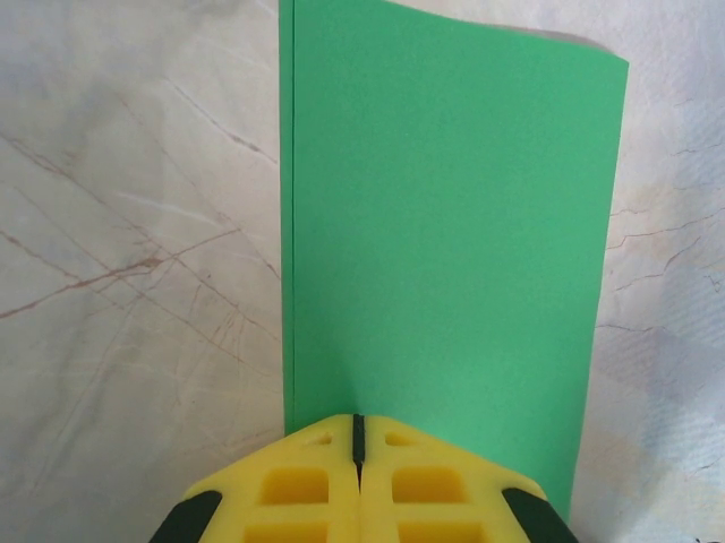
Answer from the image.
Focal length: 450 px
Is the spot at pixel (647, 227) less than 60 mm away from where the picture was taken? No.
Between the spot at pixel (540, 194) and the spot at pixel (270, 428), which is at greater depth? The spot at pixel (540, 194).
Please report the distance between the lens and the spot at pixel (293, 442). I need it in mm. Approx. 76 mm.
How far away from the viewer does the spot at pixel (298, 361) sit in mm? Approx. 84 mm.
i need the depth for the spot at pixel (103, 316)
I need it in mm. Approx. 65 mm.
